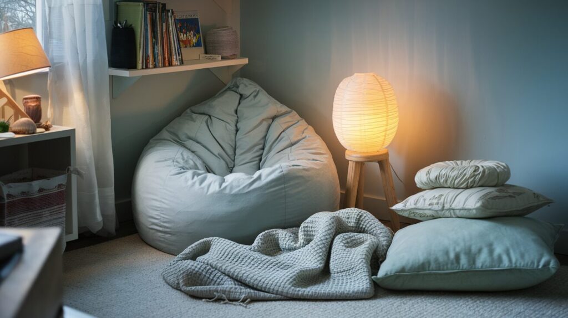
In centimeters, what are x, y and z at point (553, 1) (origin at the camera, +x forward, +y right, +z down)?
(253, 118, -69)

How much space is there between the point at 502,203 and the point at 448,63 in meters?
0.87

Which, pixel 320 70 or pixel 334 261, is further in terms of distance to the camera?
pixel 320 70

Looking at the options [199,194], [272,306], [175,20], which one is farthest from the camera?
[175,20]

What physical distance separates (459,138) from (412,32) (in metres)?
0.58

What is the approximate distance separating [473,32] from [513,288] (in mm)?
1255

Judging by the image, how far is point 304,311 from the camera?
204cm

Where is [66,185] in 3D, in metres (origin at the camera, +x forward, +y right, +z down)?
(2.44, -0.92, 0.11)

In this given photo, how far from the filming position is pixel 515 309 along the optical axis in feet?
6.74

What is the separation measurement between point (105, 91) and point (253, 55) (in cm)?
118

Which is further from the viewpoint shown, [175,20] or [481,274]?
[175,20]

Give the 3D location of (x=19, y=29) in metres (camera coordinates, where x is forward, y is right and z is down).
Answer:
(2.16, -1.00, -0.49)

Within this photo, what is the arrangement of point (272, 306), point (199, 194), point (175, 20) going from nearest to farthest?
point (272, 306)
point (199, 194)
point (175, 20)

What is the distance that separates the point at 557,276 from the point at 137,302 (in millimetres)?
1685

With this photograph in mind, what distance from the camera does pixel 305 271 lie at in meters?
2.19

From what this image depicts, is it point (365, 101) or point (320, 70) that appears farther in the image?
point (320, 70)

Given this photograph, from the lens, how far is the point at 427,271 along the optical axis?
6.93 feet

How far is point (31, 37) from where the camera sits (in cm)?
220

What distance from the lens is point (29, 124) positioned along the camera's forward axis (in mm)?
2217

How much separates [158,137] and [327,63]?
103cm

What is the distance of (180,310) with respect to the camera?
80.7 inches

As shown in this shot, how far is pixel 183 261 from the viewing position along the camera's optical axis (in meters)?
2.27

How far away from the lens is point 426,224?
7.70ft
